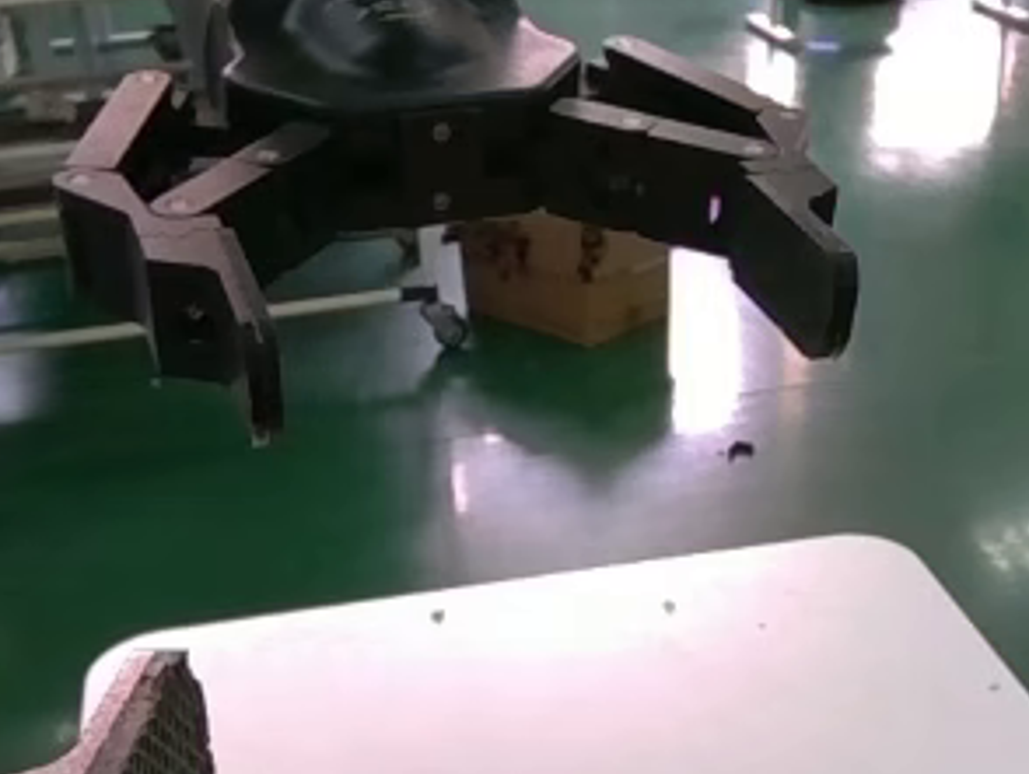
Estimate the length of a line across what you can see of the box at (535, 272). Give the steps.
Actual size ~ 43.9 cm
Edges: (462, 256), (666, 303)
Apparent size = sqrt((666 - 462)**2 + (303 - 256)**2) = 209 px
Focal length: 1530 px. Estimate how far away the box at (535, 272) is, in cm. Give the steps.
Depth = focal length * actual size / apparent size = 1530 * 43.9 / 209 = 321.4 cm
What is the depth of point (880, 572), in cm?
104.1
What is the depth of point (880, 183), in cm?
370.7
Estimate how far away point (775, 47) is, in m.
4.817
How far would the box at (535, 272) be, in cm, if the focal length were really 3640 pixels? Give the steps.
Depth = focal length * actual size / apparent size = 3640 * 43.9 / 209 = 764.6 cm
